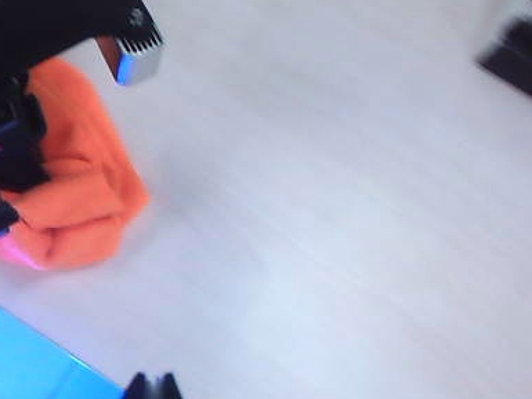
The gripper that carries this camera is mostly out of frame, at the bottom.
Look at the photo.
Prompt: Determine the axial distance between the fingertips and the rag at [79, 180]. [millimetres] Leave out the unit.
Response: 206

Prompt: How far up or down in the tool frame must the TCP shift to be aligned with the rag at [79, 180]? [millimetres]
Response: down by 110

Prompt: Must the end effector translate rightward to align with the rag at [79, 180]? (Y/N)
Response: N

